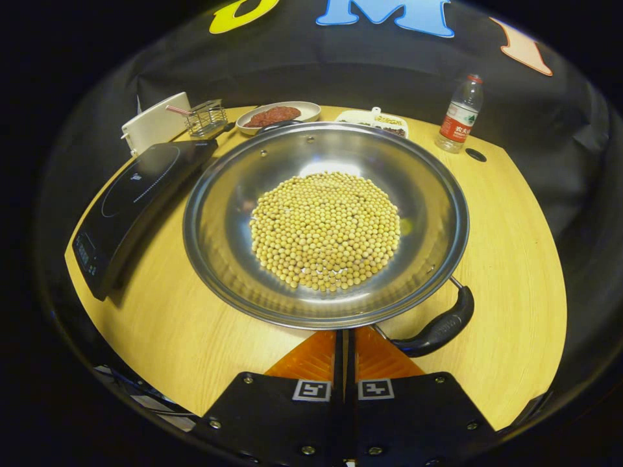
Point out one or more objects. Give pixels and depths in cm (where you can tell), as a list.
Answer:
- black induction cooktop [135, 194]
- water bottle [460, 114]
- white dish [374, 120]: 40.2 cm
- white toaster [154, 126]
- wire basket [207, 117]
- wide steel pot [219, 214]: 19.4 cm

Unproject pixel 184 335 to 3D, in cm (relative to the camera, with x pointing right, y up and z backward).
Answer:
(-14.2, -11.9, -16.8)

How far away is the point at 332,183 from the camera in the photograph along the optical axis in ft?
0.778

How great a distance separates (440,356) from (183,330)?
0.261m

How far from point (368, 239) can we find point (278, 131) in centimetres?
17.7

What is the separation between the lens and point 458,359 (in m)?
0.127

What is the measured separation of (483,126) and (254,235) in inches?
24.46

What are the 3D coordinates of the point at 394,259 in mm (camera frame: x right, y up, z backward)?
(76, -27, -178)

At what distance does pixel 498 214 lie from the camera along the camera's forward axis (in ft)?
0.754

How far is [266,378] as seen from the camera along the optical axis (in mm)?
66

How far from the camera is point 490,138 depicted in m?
0.359

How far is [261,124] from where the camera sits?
403mm

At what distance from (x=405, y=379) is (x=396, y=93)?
2.000 ft

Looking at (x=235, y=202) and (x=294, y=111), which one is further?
(x=294, y=111)

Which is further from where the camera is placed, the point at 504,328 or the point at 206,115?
the point at 206,115

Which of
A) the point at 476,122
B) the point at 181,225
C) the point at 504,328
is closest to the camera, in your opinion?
the point at 504,328

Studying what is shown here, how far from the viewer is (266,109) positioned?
0.462 metres

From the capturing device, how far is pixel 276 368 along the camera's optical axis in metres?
0.081
